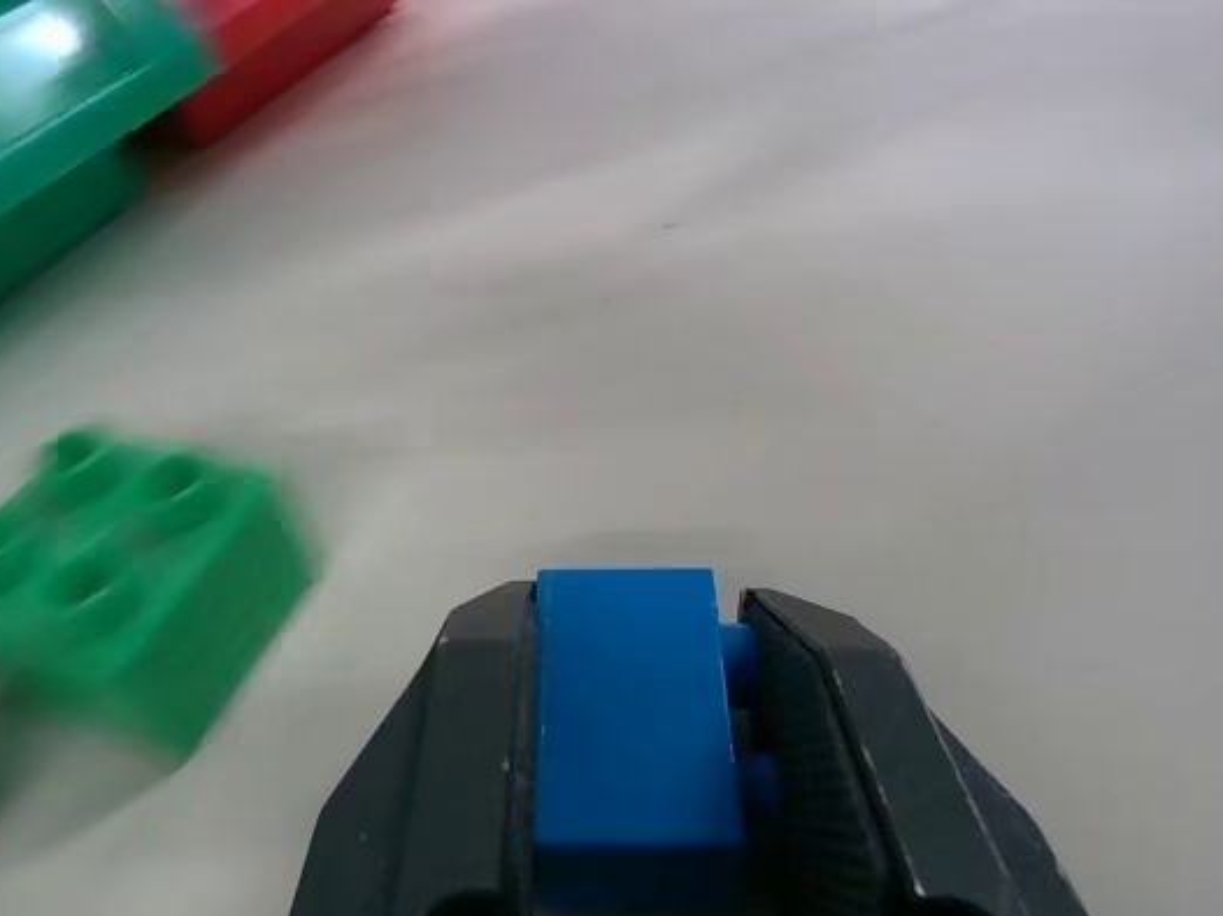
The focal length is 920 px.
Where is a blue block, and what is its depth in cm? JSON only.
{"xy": [638, 826], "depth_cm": 7.7}
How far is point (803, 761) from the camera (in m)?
0.07
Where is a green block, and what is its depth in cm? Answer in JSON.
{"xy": [131, 582], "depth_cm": 10.8}
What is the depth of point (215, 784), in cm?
11.2
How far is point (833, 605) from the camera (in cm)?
11.4
